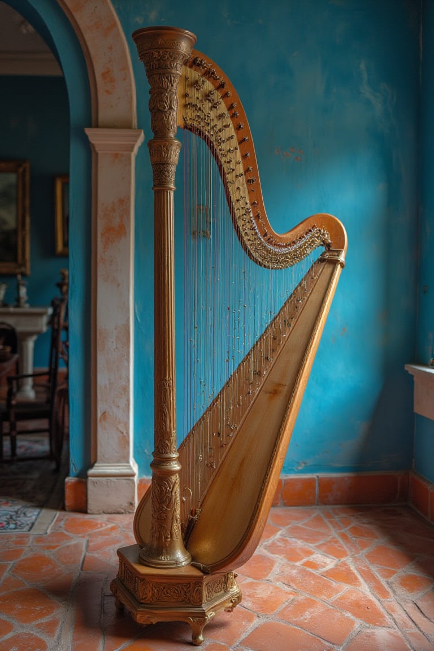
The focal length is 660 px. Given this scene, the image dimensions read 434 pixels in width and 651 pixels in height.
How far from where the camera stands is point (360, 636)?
2.46 meters

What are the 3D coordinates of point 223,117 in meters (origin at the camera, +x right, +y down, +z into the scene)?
(0.02, -0.79, 2.49)

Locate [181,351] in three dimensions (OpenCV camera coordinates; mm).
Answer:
(-209, 150, 3818)

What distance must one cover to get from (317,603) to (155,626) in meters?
0.68

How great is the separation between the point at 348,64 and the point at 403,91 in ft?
1.23

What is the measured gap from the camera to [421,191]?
3.97 metres

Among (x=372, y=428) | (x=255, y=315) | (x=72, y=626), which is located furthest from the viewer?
(x=372, y=428)

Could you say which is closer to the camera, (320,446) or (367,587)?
(367,587)

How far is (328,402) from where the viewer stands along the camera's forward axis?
13.2 feet

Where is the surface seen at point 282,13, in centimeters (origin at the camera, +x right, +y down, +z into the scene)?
(38, -183, 383)

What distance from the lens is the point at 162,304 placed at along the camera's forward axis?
2326 mm

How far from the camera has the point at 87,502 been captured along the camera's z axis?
3.76m

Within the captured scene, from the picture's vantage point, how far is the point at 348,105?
391cm

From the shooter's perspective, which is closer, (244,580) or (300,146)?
(244,580)

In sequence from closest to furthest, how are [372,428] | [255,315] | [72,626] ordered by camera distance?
[72,626] < [255,315] < [372,428]

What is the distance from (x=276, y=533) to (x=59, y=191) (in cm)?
610

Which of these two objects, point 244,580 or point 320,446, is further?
point 320,446

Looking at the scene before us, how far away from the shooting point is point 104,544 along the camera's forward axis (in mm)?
3320

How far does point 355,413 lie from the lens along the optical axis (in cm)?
404

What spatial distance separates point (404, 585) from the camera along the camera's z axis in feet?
9.53

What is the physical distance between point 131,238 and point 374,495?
214 cm

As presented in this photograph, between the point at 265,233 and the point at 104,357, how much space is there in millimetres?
1406

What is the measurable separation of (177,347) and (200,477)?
1290 mm
